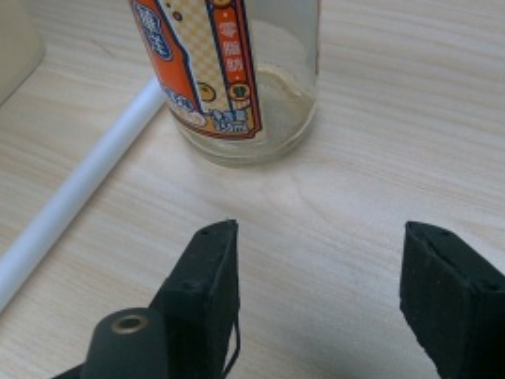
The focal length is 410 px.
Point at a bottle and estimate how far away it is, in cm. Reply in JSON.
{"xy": [231, 47], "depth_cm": 12.1}
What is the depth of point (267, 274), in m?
0.148
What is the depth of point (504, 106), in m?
0.184
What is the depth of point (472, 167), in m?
0.168
